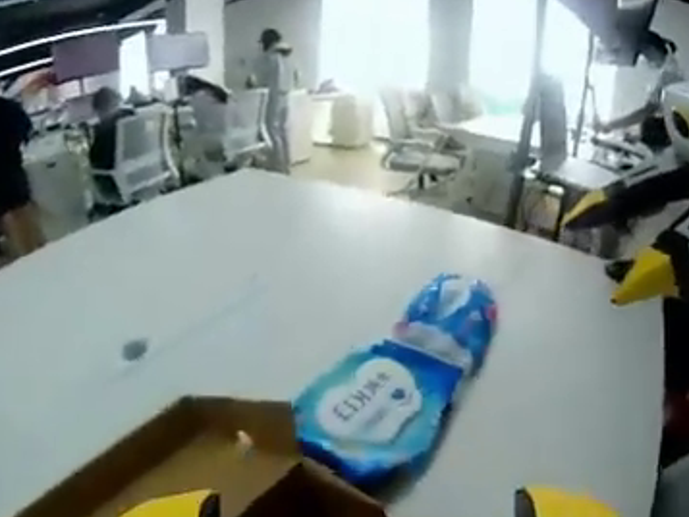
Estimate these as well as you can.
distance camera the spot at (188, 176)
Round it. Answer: 314 cm
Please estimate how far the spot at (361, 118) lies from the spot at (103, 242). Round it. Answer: 433 cm
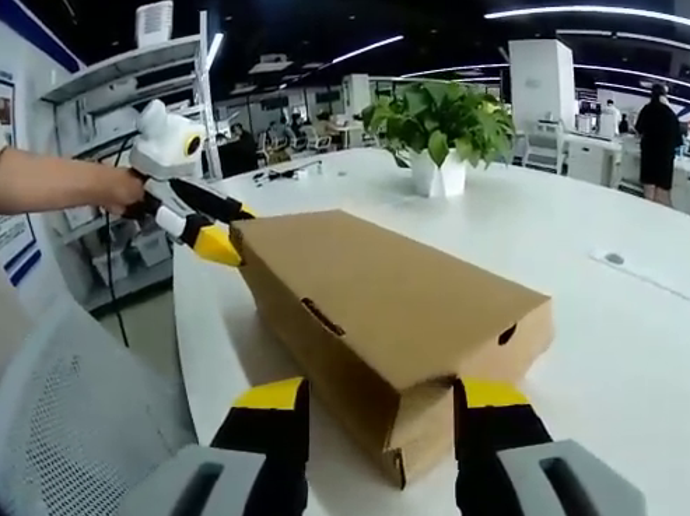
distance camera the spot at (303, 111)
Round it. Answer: 616 cm
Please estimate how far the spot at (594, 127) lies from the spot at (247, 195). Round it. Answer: 564 cm
